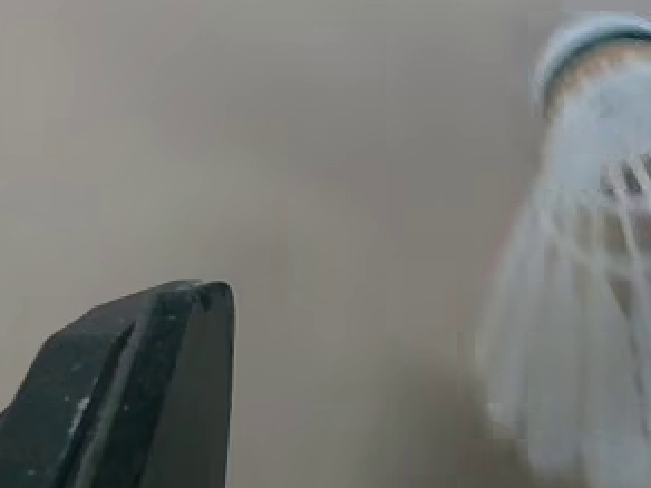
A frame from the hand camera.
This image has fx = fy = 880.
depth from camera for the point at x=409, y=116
It's roughly 149 mm from the lens.
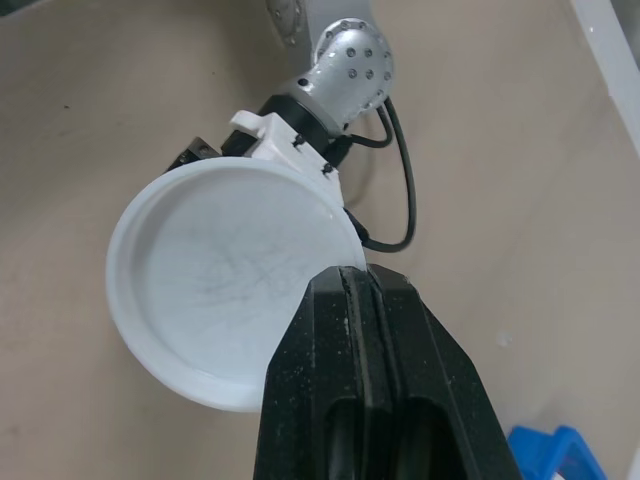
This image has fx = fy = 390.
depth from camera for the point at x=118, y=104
It's roughly 230 mm from the lens.
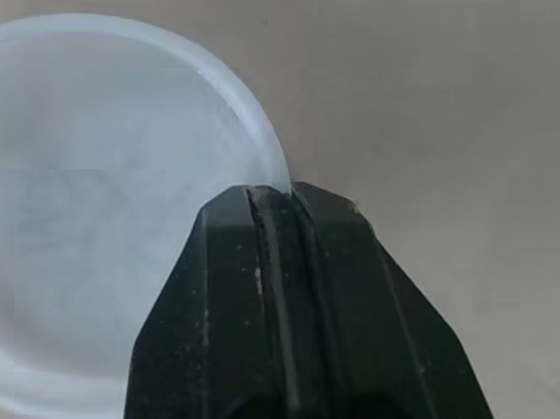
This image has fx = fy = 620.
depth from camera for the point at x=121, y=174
It's roughly 103 mm from the lens.
